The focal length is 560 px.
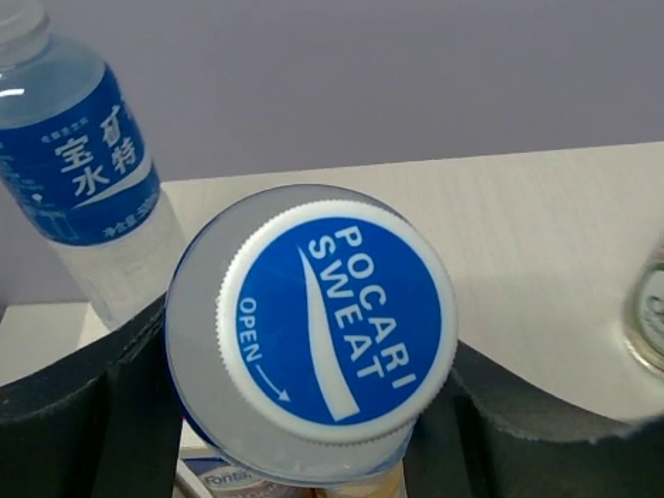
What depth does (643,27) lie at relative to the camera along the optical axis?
0.47 metres

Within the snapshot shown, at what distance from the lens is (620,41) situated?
1.564ft

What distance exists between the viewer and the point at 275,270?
0.266ft

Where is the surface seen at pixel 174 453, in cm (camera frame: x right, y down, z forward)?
(-3.5, 4.5, 12.1)

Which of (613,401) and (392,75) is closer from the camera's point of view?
(613,401)

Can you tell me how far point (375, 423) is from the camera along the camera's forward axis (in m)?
0.08

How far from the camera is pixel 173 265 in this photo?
295 mm

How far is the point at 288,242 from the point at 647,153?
0.40 metres

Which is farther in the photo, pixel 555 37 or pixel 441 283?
pixel 555 37

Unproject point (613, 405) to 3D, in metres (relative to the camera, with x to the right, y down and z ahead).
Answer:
(0.145, 0.081, 0.288)

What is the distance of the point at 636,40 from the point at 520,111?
4.33 inches

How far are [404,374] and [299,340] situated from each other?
0.053ft

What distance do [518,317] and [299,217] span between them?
0.882 feet

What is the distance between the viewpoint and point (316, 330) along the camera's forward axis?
0.265 feet

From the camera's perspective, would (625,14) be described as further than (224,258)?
Yes

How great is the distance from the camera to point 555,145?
56.3cm

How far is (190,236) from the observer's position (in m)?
0.38
